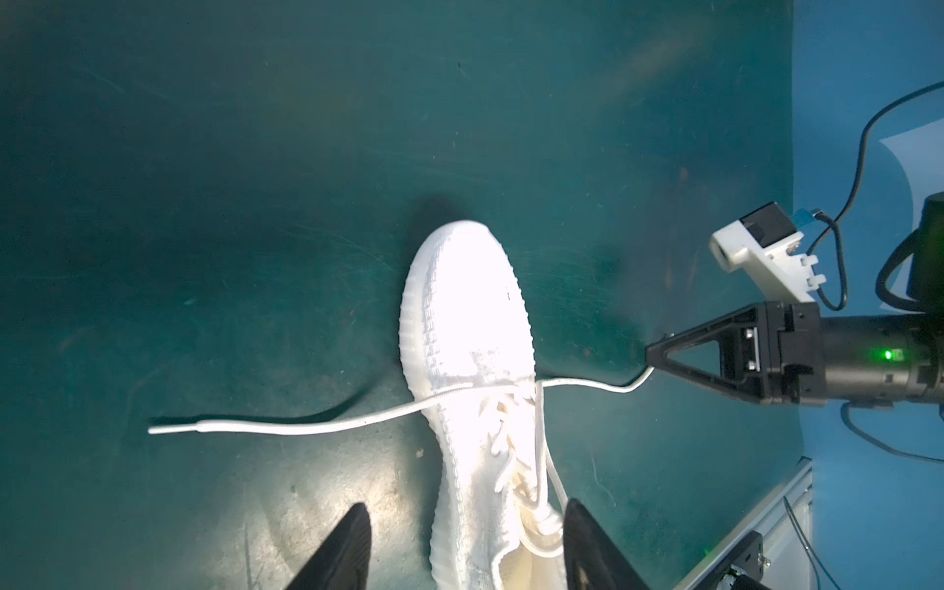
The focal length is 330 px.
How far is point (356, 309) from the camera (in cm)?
19.6
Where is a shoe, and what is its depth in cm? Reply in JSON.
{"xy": [496, 544], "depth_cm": 17.2}
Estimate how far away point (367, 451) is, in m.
0.204
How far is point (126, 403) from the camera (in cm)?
15.0
